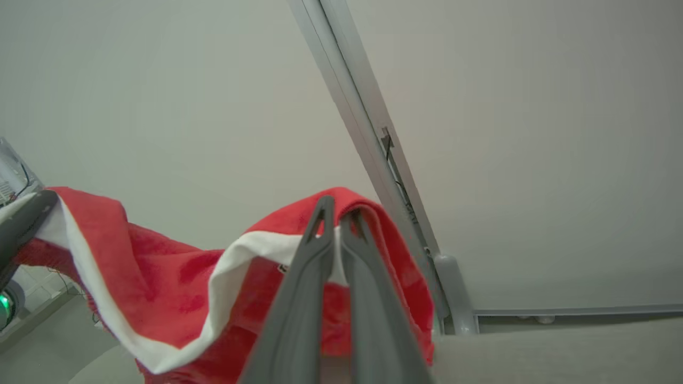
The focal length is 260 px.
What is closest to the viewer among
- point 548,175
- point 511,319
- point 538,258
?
point 548,175

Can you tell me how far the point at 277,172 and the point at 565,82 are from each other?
0.428 meters

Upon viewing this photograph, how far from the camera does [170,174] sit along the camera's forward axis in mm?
558

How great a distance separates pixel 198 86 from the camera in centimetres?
44.2

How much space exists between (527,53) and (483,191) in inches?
7.27

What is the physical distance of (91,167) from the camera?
62.7 centimetres

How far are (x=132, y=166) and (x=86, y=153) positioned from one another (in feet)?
0.495

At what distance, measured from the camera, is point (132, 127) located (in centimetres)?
52.8

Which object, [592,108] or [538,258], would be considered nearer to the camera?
[592,108]

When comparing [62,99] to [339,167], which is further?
[62,99]

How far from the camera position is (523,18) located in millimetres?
286

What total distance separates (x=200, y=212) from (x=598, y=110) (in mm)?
699

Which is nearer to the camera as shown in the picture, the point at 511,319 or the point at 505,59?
the point at 505,59

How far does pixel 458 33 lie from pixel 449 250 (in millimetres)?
331

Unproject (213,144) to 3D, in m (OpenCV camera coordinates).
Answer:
(-0.237, -0.082, 0.488)

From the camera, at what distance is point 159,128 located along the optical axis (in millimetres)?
508

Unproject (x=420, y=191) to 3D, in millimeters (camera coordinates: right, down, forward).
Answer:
(128, 4, 417)

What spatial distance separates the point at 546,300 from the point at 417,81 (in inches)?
17.07

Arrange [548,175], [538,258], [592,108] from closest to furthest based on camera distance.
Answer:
1. [592,108]
2. [548,175]
3. [538,258]

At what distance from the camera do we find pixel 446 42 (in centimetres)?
31.7

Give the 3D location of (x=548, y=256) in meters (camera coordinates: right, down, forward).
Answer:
(0.329, 0.109, 0.406)

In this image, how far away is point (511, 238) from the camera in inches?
16.14

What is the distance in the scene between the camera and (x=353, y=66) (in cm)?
35.9
